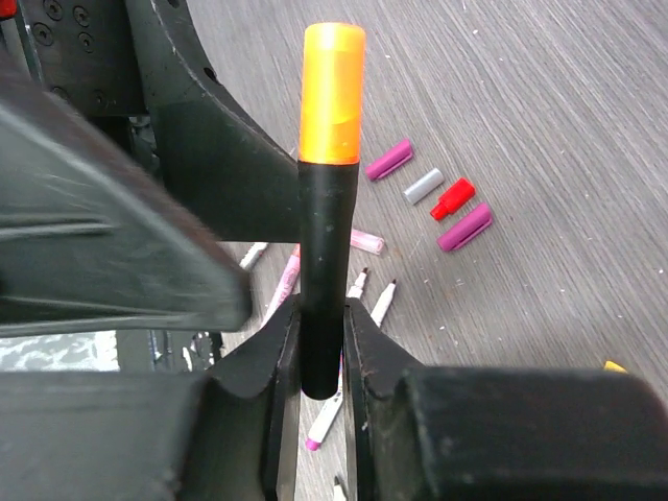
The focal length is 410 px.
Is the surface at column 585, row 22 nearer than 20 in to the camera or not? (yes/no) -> Yes
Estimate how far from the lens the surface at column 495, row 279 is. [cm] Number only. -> 27.4
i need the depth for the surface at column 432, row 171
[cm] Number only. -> 30.2
